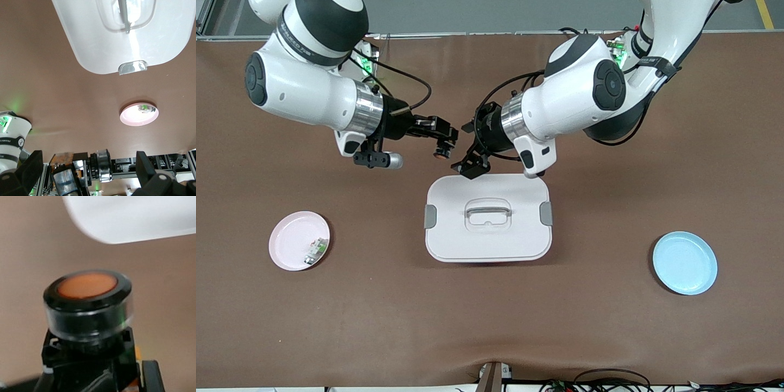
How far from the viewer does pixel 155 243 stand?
58.1 cm

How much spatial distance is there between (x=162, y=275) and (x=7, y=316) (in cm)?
66.0

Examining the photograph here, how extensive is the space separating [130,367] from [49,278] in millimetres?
726

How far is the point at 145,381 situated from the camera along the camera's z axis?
0.470 feet

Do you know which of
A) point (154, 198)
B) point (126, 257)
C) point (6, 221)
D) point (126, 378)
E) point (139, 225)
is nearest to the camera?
point (126, 378)

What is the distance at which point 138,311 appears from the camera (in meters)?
0.70

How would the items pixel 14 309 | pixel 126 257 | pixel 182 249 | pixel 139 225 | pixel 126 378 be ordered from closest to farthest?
pixel 126 378 → pixel 139 225 → pixel 182 249 → pixel 126 257 → pixel 14 309

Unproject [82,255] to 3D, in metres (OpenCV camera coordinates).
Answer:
(-0.033, -0.085, 0.723)

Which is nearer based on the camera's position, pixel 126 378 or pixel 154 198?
pixel 126 378

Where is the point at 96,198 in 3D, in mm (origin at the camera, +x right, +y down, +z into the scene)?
(-2, -124, 424)

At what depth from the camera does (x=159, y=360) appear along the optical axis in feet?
2.44

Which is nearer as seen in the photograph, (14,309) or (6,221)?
(6,221)

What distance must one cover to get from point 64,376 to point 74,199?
346 millimetres

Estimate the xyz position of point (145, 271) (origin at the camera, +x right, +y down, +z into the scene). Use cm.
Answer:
(9.0, -4.3, 63.1)

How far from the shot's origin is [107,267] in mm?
692

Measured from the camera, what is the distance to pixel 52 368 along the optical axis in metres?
0.14

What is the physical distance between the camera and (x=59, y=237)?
743 millimetres

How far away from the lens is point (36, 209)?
2.444 ft

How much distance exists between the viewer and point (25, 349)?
1.15 metres

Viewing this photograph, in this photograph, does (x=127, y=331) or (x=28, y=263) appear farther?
(x=28, y=263)

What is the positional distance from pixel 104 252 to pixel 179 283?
17.0 cm

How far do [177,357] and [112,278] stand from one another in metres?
0.60

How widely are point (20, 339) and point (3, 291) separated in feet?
0.62
